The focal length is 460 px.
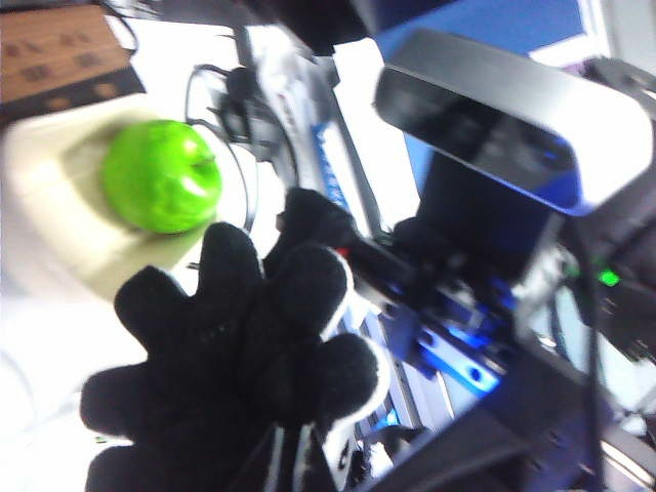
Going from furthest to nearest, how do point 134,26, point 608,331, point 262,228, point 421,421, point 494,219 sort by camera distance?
point 421,421 → point 262,228 → point 134,26 → point 608,331 → point 494,219

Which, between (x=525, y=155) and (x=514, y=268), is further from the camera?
(x=514, y=268)

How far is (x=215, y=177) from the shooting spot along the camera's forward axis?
1.150ft

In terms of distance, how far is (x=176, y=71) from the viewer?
455 millimetres

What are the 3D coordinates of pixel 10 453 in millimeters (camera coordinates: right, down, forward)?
(-172, 109, 245)

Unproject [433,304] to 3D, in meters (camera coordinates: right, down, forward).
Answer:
(0.037, 0.022, 0.179)

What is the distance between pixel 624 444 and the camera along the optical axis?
143 millimetres

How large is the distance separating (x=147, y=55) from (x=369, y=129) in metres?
0.321

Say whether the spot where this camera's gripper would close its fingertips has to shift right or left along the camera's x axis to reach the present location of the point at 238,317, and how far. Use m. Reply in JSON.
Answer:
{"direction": "left", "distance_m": 0.019}

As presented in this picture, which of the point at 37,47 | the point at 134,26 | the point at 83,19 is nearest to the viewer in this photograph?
the point at 37,47

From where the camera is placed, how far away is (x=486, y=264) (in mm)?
178

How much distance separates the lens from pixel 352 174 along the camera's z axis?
0.624 metres

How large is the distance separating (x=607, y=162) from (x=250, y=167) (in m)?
0.467

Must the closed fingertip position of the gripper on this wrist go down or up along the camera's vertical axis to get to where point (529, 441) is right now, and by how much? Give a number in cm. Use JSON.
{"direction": "down", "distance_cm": 1.9}

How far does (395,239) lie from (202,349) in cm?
9.9

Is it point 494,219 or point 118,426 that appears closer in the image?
point 118,426

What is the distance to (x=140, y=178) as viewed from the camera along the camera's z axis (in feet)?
1.014

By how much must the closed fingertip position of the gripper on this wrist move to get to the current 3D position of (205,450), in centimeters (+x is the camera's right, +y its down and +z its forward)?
(-2.2, 1.1, 1.8)

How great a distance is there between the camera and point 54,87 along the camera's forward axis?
0.281m

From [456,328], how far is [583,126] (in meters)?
0.088

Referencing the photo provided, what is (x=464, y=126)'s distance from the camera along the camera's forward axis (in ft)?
0.420

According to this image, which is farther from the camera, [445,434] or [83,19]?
[83,19]

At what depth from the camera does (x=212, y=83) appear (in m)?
0.505

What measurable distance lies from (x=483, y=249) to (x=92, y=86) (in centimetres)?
27.3

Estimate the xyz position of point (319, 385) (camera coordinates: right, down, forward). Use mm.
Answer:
(-4, 34, 113)

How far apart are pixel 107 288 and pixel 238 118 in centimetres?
27.6

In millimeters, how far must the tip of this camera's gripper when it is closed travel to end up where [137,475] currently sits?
45
